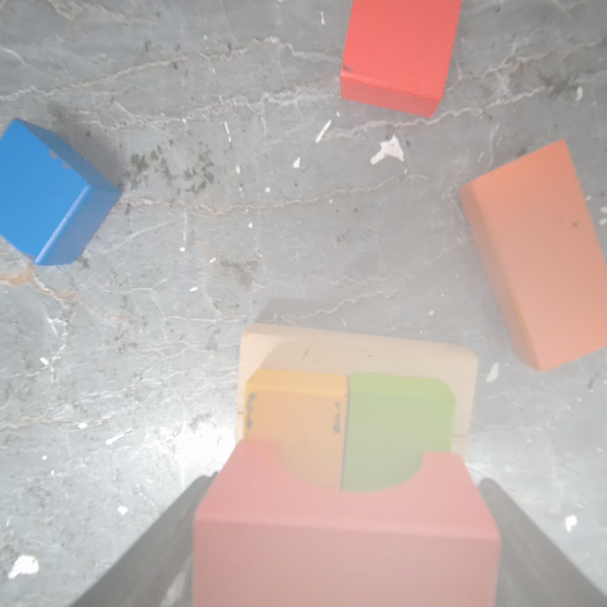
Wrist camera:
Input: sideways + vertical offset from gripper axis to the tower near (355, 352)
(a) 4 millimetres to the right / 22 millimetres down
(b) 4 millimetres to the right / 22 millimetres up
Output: b
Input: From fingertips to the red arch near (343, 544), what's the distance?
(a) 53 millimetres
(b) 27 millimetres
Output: b
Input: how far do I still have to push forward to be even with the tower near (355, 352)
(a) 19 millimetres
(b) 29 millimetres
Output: b
